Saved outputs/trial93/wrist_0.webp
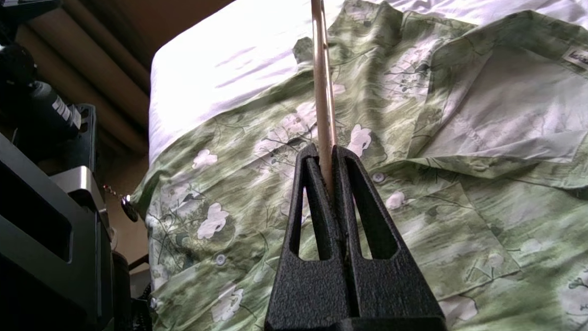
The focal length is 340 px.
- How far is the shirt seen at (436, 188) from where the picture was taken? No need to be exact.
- Approximately 14 inches.
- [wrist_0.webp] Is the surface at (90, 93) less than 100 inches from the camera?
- Yes.
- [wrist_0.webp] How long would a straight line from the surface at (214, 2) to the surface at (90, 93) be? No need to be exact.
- Approximately 26 inches.
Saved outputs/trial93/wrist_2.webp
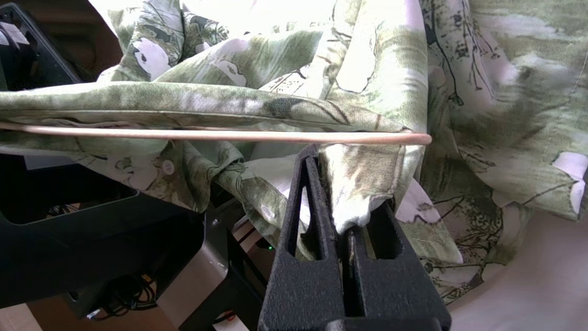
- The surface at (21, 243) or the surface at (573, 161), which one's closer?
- The surface at (573, 161).
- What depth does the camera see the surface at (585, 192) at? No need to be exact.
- Approximately 8 inches.
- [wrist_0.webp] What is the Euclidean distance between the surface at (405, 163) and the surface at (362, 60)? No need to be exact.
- Approximately 8 inches.
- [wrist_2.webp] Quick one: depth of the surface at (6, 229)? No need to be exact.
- Approximately 12 inches.
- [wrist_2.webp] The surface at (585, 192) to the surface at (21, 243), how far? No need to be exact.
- Approximately 17 inches.
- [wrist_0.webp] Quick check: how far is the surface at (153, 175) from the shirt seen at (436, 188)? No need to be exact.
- Approximately 17 inches.
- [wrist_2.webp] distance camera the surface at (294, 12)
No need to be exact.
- Approximately 12 inches.
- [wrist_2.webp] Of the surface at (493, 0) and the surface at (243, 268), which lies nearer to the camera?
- The surface at (493, 0).
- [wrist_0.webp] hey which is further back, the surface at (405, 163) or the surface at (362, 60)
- The surface at (362, 60).
